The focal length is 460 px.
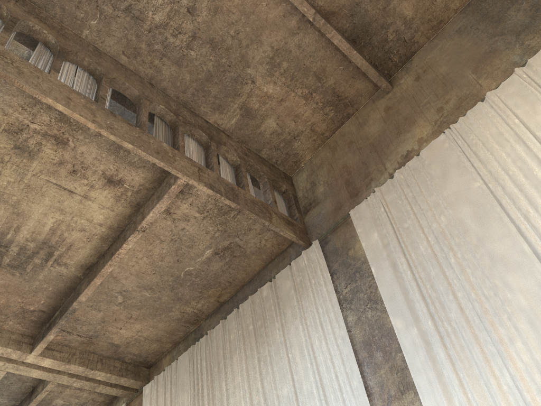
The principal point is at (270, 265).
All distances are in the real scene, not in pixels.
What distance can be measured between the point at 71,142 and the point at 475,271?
7.58m

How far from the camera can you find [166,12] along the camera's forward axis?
30.8ft

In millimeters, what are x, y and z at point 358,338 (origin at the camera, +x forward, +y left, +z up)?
(8913, -1699, -1396)

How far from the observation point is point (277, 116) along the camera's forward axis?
11457 millimetres

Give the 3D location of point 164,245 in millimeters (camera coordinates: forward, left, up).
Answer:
(11069, 2538, 495)

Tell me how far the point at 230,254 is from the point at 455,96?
6.11 m

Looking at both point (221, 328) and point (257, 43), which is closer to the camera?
point (257, 43)

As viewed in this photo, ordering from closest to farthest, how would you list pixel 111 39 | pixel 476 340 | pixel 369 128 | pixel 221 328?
pixel 476 340 → pixel 111 39 → pixel 369 128 → pixel 221 328

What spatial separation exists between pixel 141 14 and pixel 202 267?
18.8ft

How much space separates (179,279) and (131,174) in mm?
3419

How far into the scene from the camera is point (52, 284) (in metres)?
11.5

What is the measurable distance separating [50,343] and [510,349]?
11715 millimetres

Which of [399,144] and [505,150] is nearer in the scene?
[505,150]

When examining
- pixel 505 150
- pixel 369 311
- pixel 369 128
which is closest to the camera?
pixel 505 150

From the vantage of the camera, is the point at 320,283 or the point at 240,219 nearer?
the point at 320,283

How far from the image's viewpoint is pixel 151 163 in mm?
9379

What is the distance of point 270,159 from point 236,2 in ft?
12.9

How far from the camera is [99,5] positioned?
29.9ft

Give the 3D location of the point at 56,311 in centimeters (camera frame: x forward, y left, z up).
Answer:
(1225, 565, -119)

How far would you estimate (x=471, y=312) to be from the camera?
23.7 feet

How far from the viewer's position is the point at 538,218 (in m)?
6.99

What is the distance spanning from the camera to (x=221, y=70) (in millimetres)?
10411

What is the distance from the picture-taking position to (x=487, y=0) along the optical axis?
9.71 metres
